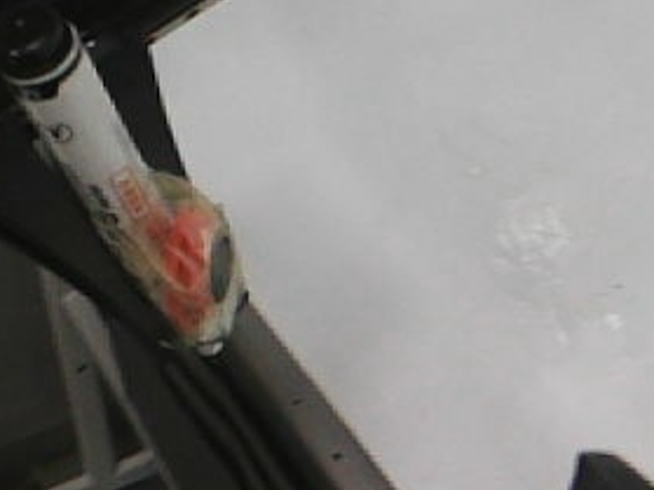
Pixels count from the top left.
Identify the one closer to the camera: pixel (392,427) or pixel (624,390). pixel (624,390)
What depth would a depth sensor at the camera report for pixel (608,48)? 41.3 cm or so.
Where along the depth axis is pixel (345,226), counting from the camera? That's 48.3 cm.
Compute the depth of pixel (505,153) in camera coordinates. 43.5 cm or so.
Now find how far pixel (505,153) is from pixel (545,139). ~1.8 cm
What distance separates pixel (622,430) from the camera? It's 37.8 cm away.
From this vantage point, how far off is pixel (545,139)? 42.3 cm from the camera.
